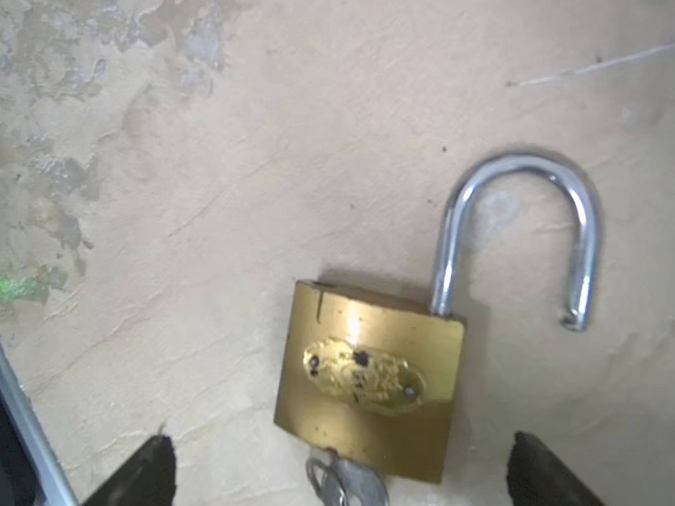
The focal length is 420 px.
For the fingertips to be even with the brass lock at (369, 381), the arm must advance 0.018 m.
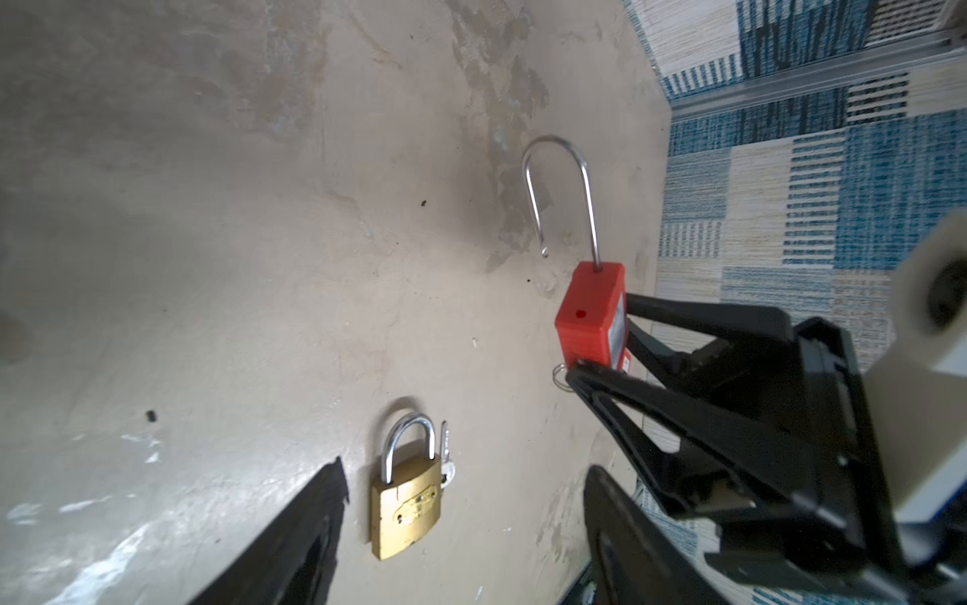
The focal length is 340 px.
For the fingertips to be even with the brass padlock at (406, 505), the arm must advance 0.064 m.
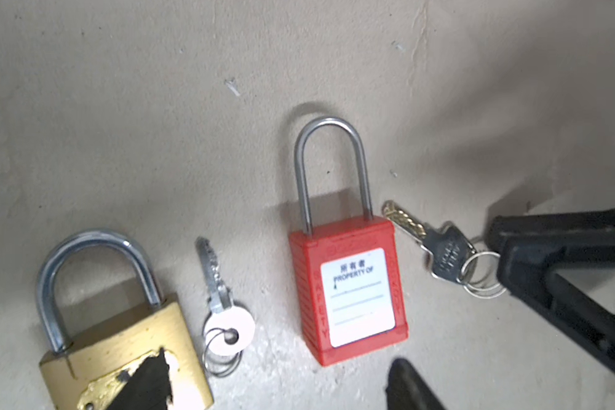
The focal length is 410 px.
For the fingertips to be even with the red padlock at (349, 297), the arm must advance 0.056 m.
